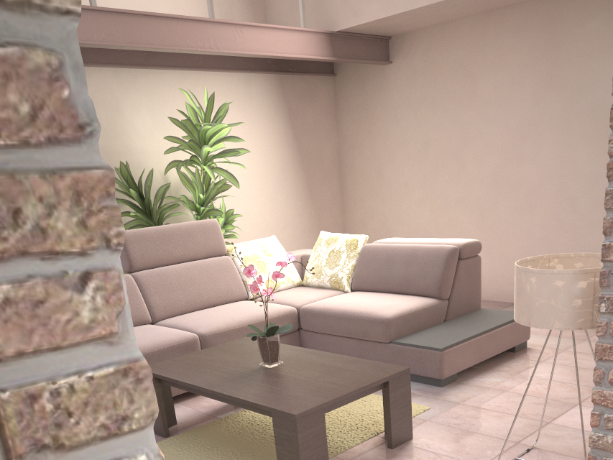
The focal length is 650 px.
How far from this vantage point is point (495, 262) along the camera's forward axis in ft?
18.8

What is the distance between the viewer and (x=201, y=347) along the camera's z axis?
3.86 m

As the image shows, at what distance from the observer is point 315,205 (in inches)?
266

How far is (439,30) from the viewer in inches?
236

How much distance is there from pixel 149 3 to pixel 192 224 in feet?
6.34

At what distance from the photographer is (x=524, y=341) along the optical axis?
4169 mm

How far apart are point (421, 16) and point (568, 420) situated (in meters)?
3.62

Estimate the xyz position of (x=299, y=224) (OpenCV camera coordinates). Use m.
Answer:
(-0.07, -0.04, 6.60)

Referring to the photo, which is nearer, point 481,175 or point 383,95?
point 481,175

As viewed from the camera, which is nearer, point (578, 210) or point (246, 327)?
point (246, 327)

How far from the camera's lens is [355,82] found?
671 cm

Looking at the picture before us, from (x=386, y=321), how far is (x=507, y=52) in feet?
9.00

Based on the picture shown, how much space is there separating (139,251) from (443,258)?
6.43 ft

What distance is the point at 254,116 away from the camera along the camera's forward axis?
6.24 meters

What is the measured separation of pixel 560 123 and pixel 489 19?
1.01 meters

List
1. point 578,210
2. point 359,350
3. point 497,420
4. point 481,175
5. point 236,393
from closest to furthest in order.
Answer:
point 236,393
point 497,420
point 359,350
point 578,210
point 481,175

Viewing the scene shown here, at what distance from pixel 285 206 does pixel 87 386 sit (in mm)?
5996

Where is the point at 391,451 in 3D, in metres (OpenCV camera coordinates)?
(0.38, 0.96, 2.78)

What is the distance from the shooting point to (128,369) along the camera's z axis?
0.52m

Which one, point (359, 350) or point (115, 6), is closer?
point (359, 350)

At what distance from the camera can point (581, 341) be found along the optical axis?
4.25m

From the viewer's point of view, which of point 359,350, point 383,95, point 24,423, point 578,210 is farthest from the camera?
point 383,95

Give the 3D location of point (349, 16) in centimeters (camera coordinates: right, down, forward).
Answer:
(35, -160, 578)
